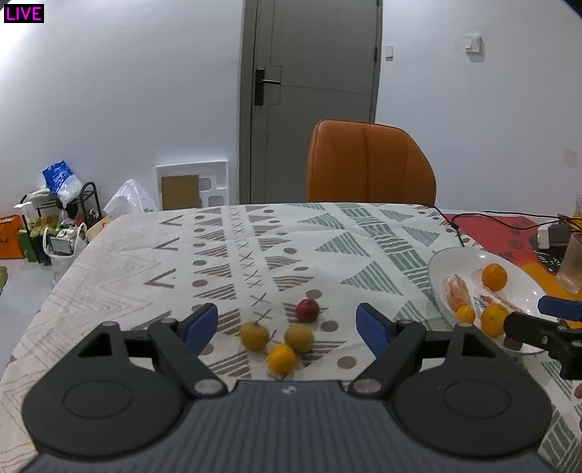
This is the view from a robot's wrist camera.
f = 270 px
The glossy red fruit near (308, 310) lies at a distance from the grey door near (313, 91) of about 62.6 inches.
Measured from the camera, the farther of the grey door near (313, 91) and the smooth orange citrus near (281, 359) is the grey door.
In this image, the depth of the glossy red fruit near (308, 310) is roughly 10.4 inches.
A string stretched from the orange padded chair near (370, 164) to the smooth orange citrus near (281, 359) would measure 29.4 inches.
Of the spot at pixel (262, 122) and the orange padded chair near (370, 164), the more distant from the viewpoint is the spot at pixel (262, 122).
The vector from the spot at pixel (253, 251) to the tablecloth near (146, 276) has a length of 5.9 inches.
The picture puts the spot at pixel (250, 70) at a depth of 53.2 inches.
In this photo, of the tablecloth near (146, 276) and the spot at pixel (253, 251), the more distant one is the spot at pixel (253, 251).
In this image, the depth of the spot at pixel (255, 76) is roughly 54.3 inches.
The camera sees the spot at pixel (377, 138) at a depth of 31.6 inches.
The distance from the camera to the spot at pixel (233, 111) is 57.5 inches.
